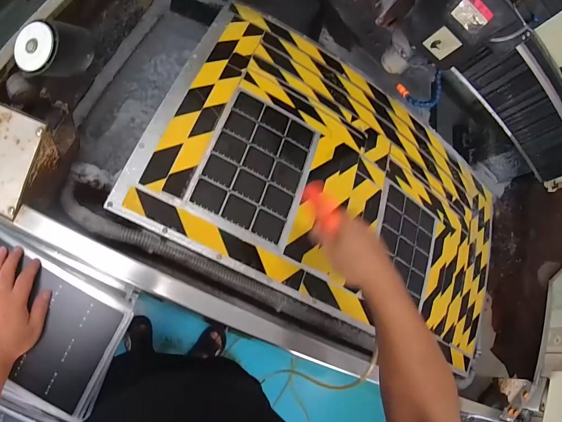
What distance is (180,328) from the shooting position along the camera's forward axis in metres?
1.227

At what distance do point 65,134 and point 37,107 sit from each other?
0.203 ft

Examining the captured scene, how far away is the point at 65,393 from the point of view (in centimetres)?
35.6

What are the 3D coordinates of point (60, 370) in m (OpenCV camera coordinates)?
(-0.291, 0.220, 0.361)

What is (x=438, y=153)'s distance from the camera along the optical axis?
91.4cm

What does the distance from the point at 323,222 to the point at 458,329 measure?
1.954ft

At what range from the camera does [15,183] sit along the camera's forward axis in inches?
12.45

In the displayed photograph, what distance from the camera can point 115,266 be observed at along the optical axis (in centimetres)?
38.1

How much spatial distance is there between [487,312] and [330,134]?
33.40 inches

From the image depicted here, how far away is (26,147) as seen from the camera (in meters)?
0.313

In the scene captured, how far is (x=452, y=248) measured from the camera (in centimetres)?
83.6

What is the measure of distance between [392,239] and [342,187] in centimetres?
16.1

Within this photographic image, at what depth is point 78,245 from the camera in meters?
0.361

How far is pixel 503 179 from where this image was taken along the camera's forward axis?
119.7 centimetres

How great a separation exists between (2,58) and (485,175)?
144.5cm

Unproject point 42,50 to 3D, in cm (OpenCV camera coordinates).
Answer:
(-24.4, -18.5, 27.8)

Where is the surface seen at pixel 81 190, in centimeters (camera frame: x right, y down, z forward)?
(-33.1, -4.0, 50.8)
